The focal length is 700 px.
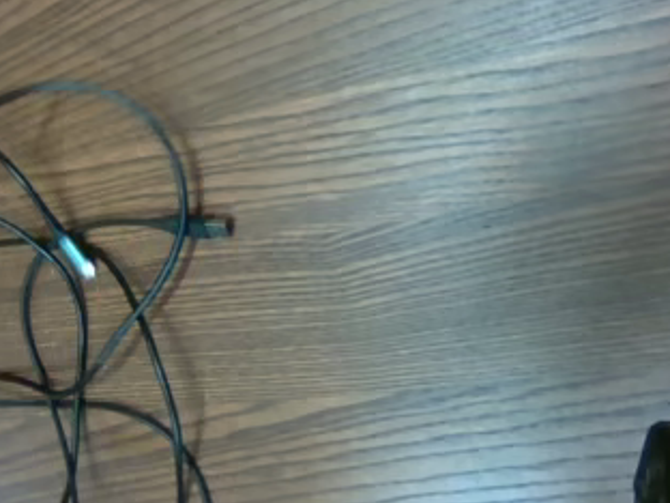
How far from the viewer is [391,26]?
34.1 centimetres

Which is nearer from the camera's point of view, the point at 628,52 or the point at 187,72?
the point at 628,52

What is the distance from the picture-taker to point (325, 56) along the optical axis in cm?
35.5

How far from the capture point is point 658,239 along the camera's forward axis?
0.325 metres

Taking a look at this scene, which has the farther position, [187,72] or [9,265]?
[9,265]

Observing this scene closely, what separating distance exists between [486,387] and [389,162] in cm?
12.6

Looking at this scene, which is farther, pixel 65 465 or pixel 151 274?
pixel 65 465

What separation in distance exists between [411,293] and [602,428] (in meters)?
0.112

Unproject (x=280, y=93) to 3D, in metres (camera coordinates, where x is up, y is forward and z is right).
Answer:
(0.085, 0.367, -0.030)

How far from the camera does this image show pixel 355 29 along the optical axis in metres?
0.347

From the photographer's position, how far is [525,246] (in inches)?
13.57

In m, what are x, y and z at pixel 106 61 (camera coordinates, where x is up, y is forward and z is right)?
(0.112, 0.396, -0.135)

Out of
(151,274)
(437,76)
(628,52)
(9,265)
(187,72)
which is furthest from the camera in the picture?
(9,265)

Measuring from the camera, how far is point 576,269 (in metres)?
0.340

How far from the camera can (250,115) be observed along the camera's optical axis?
0.375 m

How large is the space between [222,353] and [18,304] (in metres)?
0.152

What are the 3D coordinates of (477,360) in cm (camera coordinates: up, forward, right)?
(-5.5, 36.5, 7.2)

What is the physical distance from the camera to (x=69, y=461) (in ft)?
1.540

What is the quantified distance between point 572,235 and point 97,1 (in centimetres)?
29.1

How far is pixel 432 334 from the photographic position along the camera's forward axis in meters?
0.369

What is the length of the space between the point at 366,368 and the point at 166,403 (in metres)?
0.133

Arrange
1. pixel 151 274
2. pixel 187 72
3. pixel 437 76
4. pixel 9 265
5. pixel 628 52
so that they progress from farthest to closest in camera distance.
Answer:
pixel 9 265
pixel 151 274
pixel 187 72
pixel 437 76
pixel 628 52

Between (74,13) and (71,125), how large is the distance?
67mm
